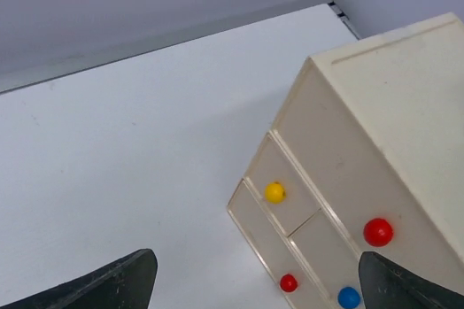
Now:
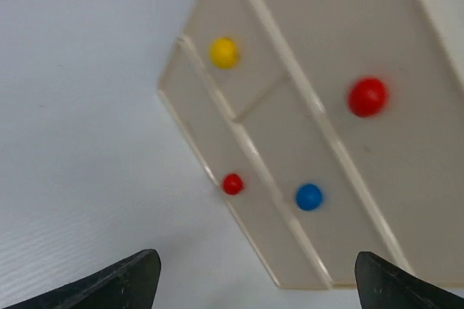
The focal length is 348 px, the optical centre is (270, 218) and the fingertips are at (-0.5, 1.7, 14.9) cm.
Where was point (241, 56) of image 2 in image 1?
[287, 195]
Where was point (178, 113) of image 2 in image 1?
[243, 226]
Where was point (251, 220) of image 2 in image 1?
out of view
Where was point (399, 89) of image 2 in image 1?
[400, 230]
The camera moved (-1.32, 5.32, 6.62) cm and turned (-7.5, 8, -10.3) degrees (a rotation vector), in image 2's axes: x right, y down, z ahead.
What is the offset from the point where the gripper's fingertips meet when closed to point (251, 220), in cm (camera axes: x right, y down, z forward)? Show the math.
Match in image 1: out of view, so can't triangulate
Estimated depth ≈ 31.5 cm
Right of the camera ≈ -1.6 cm
Down from the camera ≈ 0.3 cm
Offset = (right, down, depth) - fingertips = (-1.6, 0.3, 31.5) - (-0.5, 1.7, 14.9) = (-1.1, -1.4, 16.6) cm
Would the fingertips close on that exact spot? no
